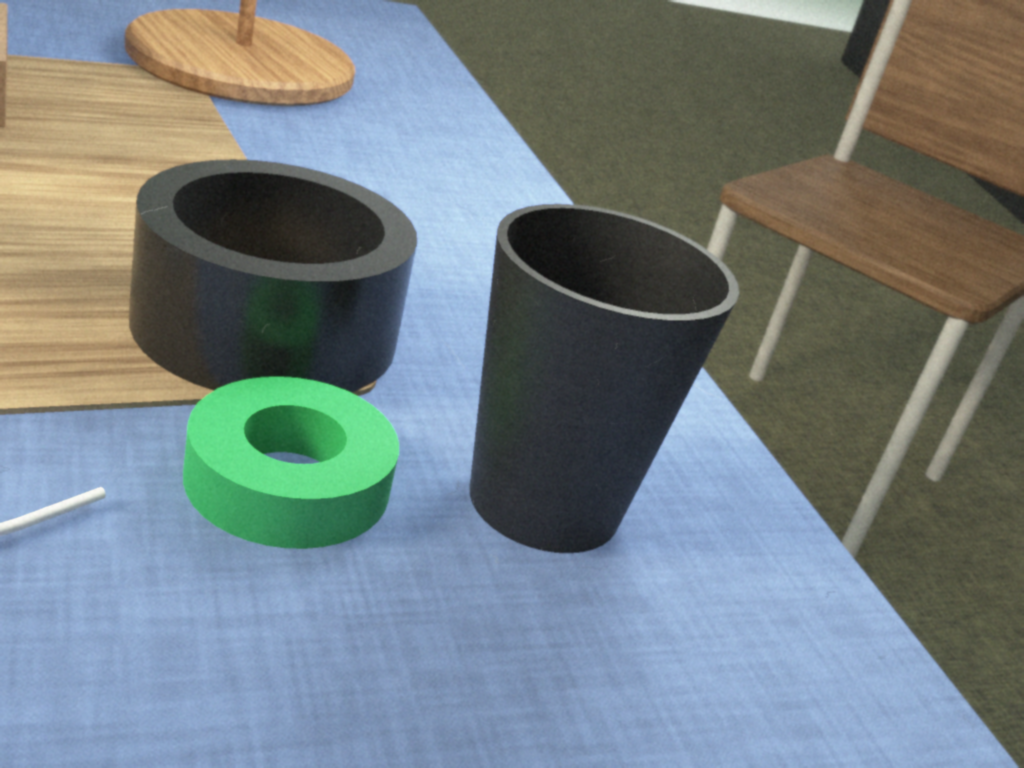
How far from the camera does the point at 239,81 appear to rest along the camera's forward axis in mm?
639

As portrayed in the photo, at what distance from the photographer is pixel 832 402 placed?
7.378ft

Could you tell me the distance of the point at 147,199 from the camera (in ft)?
1.33

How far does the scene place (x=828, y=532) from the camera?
1.361 feet

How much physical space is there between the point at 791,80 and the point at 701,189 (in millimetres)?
1625

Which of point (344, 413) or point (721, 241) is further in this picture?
point (721, 241)

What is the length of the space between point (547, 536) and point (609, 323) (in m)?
0.08

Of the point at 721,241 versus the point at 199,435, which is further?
the point at 721,241

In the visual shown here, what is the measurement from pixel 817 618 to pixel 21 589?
0.782ft

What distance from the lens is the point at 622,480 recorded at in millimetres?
356

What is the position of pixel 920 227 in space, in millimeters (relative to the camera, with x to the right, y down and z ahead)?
(640, -245, 1805)

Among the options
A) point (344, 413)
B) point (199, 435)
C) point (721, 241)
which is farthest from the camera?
point (721, 241)

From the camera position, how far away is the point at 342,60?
27.91 inches

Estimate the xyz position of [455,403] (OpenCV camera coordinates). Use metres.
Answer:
(-0.021, 0.007, 0.432)

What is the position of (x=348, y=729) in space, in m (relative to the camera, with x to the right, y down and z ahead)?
(-0.041, 0.087, 0.289)

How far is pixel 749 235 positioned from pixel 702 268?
2.65m

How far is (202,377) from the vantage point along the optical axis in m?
0.40

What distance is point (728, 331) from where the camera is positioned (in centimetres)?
241.8

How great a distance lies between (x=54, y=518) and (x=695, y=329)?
191mm

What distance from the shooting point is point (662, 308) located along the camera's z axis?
0.38 m

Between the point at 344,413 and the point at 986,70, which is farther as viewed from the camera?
the point at 986,70

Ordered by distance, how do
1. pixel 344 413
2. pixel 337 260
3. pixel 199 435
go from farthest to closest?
pixel 337 260 > pixel 344 413 > pixel 199 435

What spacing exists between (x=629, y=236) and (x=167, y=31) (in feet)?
1.38
